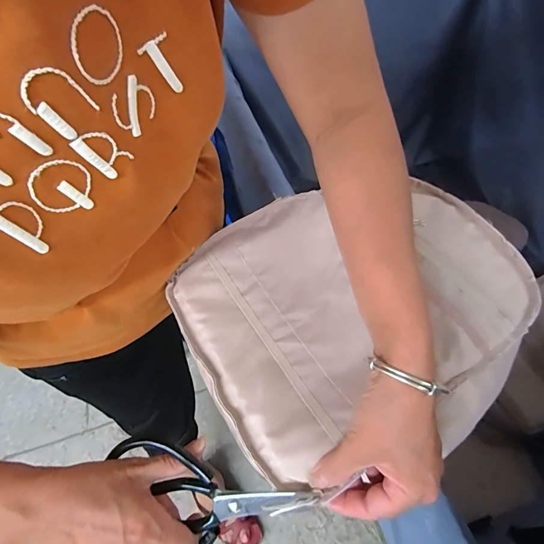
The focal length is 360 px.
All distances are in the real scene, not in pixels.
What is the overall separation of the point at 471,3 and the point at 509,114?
32.2 cm

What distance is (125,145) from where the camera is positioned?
21.4cm

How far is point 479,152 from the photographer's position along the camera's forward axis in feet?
3.656

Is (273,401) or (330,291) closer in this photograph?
(273,401)

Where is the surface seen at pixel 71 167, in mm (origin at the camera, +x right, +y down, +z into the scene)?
(-111, -57, 203)

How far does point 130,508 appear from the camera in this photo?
10.55 inches

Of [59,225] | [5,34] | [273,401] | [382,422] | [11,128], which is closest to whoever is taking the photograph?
[5,34]

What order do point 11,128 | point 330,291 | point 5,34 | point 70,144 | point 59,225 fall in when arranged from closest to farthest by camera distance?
point 5,34 → point 11,128 → point 70,144 → point 59,225 → point 330,291

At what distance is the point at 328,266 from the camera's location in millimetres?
396

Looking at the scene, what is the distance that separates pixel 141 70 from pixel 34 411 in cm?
132.1

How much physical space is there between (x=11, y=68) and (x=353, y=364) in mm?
309

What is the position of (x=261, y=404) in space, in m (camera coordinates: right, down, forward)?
(-0.010, 0.123, 0.329)

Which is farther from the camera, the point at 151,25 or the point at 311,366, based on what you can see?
the point at 311,366

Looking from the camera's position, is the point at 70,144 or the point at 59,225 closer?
the point at 70,144

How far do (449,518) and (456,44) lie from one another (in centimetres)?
122.2

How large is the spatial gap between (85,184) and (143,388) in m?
0.523

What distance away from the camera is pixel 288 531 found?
0.896m

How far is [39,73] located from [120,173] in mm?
67

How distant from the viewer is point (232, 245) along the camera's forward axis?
1.367 ft

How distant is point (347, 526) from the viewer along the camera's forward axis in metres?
0.888

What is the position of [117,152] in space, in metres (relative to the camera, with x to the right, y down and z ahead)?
(-0.090, -0.069, 0.212)

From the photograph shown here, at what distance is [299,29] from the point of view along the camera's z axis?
0.244 metres

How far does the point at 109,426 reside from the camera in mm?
1136
